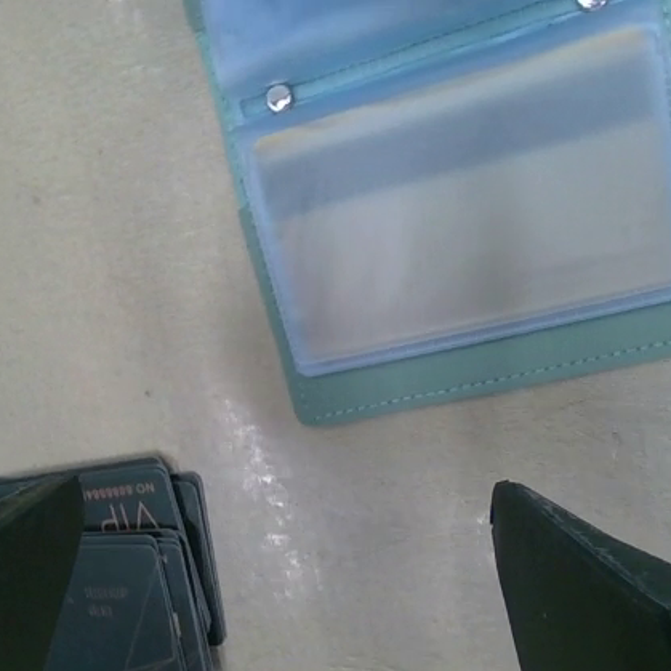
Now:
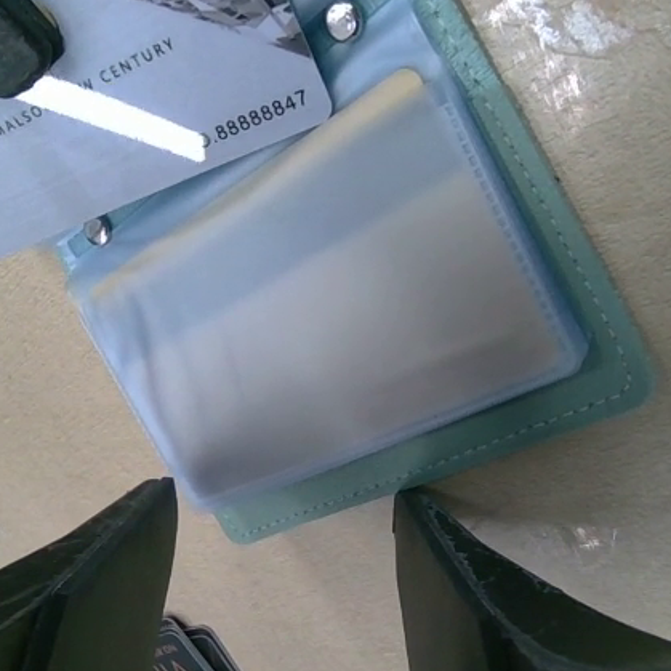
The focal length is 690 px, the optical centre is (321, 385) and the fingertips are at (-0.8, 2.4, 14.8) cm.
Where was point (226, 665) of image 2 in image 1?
[198, 519]
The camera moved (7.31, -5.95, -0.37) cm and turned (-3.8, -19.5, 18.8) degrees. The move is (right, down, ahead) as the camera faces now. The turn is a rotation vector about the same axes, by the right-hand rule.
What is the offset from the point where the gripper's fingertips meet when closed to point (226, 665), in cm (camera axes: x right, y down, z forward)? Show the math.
In image 1: (198, 519)
Lens distortion: small
Corrected for the turn = (198, 519) rotated by (3.8, 19.5, -18.8) degrees = (473, 467)
Shift in x = 473 - 226 = 247 px
Pixels from centre = 473 - 321 = 152 px
Depth = (focal length * move right - pixels from centre * move ahead) / shift = (690 * 7.31 - 152 * (-0.37)) / 247 = (5043.9 - (-56.24)) / 247 = 5100.14 / 247 = 20.6 cm
Right of the camera = (x - centre x) * depth / focal length = (226 - 321) * 20.6 / 690 = -2.8 cm
Down from the camera = (y - centre y) * depth / focal length = (665 - 385) * 20.6 / 690 = 8.4 cm
From the fingertips = (right, down, depth) - fingertips = (-2.8, 8.4, 20.6) - (-0.8, 2.4, 14.8) = (-2.0, 6.0, 5.8) cm
Between the fingers? no
